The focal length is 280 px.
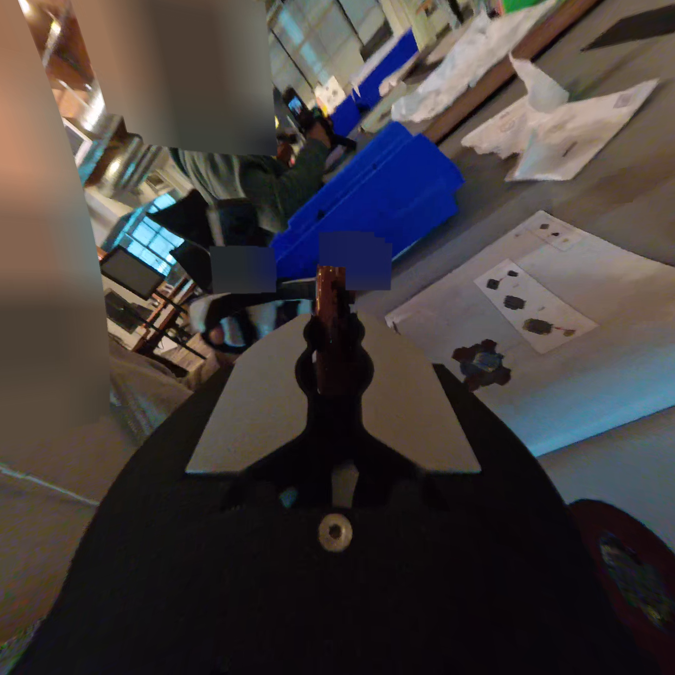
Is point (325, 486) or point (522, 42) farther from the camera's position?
point (522, 42)

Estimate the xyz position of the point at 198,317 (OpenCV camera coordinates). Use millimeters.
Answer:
(-88, -12, 178)

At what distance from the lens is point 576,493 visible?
13.9 cm

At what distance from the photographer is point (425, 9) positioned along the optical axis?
3486 millimetres

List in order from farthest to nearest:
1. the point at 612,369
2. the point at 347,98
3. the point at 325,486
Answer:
the point at 347,98 > the point at 325,486 > the point at 612,369

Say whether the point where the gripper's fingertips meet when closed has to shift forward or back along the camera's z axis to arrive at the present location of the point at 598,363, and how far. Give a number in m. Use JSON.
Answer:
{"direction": "forward", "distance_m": 0.018}

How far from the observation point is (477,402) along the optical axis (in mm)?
80

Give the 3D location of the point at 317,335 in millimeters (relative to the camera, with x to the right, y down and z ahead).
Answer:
(-9, -1, 128)

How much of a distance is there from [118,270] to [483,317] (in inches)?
81.40

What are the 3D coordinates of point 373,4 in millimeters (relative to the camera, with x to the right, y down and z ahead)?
(618, -5762, 4904)

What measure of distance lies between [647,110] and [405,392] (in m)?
0.37

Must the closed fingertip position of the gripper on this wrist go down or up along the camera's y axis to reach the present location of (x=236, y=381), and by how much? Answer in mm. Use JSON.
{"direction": "down", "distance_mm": 24}

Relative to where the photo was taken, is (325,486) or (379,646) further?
(325,486)

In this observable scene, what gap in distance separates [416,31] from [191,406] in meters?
5.56

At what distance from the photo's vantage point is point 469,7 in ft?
2.66

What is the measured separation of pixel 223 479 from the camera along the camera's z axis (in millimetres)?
62

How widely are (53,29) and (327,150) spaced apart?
161.98 inches

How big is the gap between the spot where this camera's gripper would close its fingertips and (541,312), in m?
0.16

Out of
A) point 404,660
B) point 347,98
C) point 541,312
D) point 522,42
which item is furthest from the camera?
point 347,98

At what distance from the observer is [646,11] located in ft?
1.10

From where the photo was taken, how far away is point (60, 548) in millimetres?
192

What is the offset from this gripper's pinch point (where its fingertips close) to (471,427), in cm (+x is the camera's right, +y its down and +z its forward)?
(3.6, 3.4, -7.0)

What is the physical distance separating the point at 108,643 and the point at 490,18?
977 mm

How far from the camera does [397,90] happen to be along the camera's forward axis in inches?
36.44

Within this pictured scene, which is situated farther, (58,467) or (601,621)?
(58,467)

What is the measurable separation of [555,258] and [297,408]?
247mm

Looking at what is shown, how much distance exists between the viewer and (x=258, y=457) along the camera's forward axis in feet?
0.21
